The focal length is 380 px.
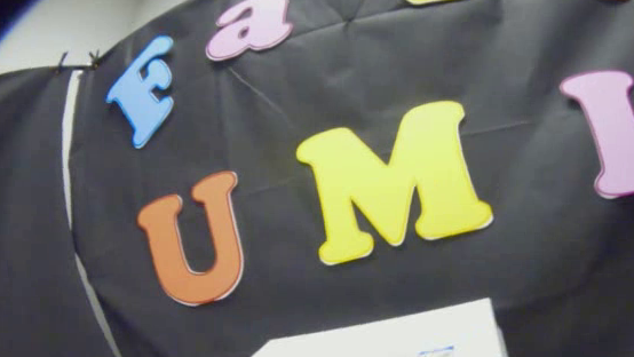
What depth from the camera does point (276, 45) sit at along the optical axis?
0.852 metres

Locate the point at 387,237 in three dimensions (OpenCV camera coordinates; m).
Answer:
(0.141, 0.134, 0.709)

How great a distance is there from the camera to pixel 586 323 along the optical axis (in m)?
0.522

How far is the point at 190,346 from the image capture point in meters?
0.818

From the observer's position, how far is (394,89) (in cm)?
75.7

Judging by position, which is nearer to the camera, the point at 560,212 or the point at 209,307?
the point at 560,212

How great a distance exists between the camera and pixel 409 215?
27.69 inches

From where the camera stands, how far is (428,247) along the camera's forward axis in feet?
2.217

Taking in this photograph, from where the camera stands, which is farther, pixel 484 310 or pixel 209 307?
pixel 209 307

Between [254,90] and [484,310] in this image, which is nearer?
[484,310]

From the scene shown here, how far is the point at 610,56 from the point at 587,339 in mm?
722

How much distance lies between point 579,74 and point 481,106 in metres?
0.234

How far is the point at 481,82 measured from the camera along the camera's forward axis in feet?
2.271

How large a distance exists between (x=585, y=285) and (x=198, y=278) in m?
0.863

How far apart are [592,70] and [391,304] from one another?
0.720 metres

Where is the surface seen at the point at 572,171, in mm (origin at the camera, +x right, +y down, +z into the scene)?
(483, -44, 585)

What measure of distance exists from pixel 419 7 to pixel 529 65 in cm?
29.9

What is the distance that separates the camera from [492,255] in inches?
24.61

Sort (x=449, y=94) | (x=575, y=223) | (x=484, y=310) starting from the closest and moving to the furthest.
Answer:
(x=484, y=310), (x=575, y=223), (x=449, y=94)

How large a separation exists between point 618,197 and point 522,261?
257mm

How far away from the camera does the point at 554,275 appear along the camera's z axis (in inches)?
22.26

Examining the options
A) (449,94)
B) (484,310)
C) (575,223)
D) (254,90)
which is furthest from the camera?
(254,90)

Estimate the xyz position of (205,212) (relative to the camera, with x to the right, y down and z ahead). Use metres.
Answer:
(-0.265, 0.071, 0.830)
